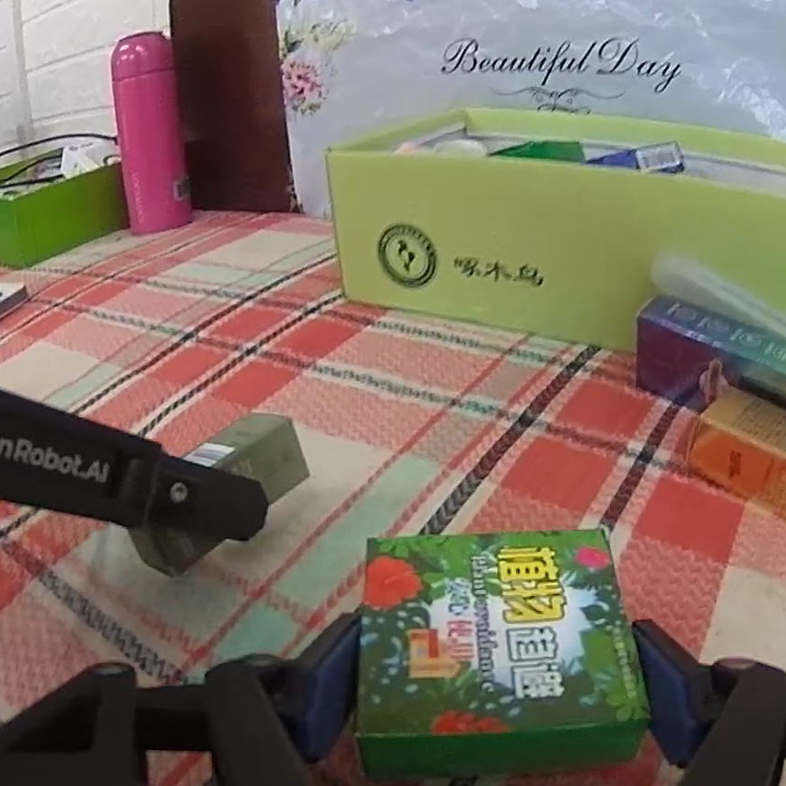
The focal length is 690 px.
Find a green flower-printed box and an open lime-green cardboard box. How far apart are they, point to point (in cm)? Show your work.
Green flower-printed box: at (502, 651), depth ≈ 12.5 cm
Open lime-green cardboard box: at (604, 273), depth ≈ 29.9 cm
Gap in the image plane ≈ 13.1 cm
Depth gap = 29.9 − 12.5 = 17.4 cm
Distance = √(gap in the image plane² + depth gap²) = √(13.1² + 17.4²) = 21.8 cm
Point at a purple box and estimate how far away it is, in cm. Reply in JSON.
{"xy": [686, 346], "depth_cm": 26.6}
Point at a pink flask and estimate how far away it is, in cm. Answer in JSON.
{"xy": [152, 134], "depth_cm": 51.8}
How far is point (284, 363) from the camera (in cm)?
31.9
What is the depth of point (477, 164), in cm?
29.2
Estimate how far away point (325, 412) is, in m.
0.283
